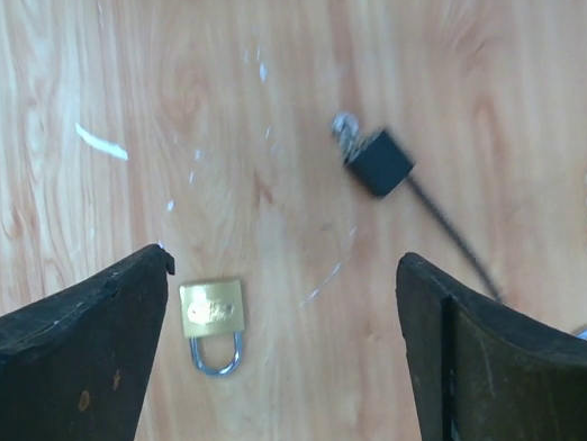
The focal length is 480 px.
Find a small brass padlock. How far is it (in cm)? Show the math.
Location: (214, 311)
Edge pixels: (210, 282), (218, 376)
Size in the image = √((218 - 210)² + (376 - 282)²) = 94 px
True size ≈ 5.9 cm
Distance from the camera = focal length × true size / size in the image = 480 × 5.9 / 94 = 30.1 cm
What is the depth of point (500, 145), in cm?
33.0
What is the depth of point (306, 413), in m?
0.304
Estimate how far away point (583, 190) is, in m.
0.340
